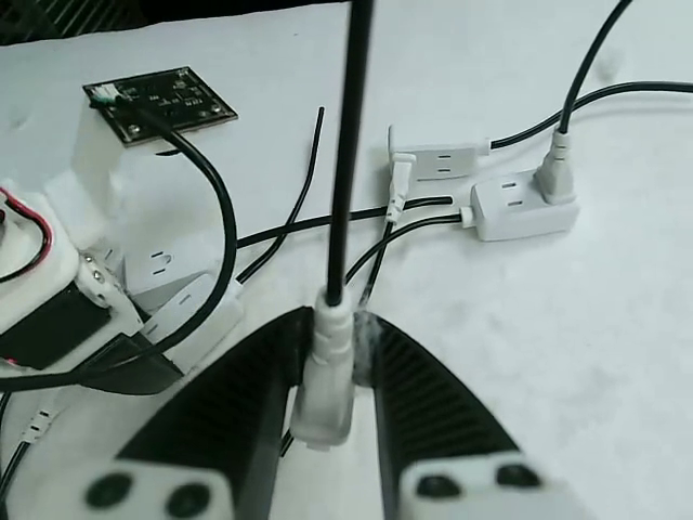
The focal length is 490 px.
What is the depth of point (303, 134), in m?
0.336
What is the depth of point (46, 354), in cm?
17.5
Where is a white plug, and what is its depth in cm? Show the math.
Pixel: (323, 406)
Opposite edges: (304, 366), (352, 373)
Size in pixels = sqrt((352 - 304)**2 + (373 - 366)**2) = 49 px
Physical size ~ 1.2 cm
Distance from the camera = focal length * physical size / size in pixels = 490 * 1.2 / 49 = 12.0 cm
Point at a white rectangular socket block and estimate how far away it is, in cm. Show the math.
Pixel: (511, 210)
Opposite edges: (514, 174), (524, 237)
Size in pixels = sqrt((524 - 514)**2 + (237 - 174)**2) = 64 px
Physical size ~ 3.3 cm
Distance from the camera = focal length * physical size / size in pixels = 490 * 3.3 / 64 = 25.3 cm
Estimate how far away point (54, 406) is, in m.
0.259
